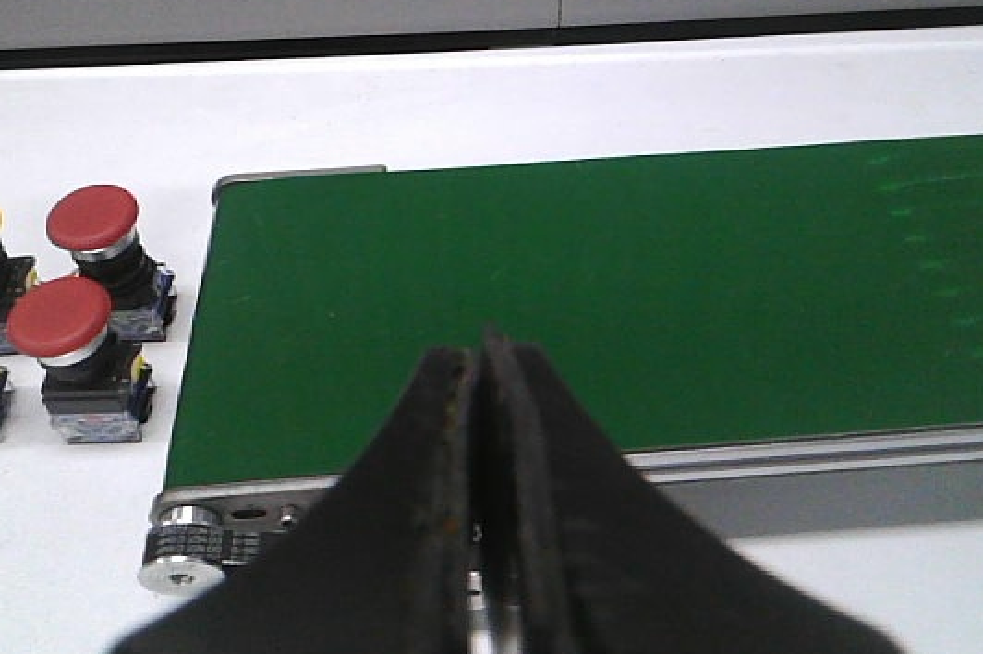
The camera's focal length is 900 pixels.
Input: Reading the objects left to right like words in a sentence, does the red button @ <93, 218> come before or after the green conveyor belt @ <758, 294>?
Output: before
Input: Claim one: the red button @ <93, 218> sits left of the green conveyor belt @ <758, 294>. Claim two: the red button @ <93, 218> sits right of the green conveyor belt @ <758, 294>. Which claim is true, the first claim or the second claim?
Output: the first claim
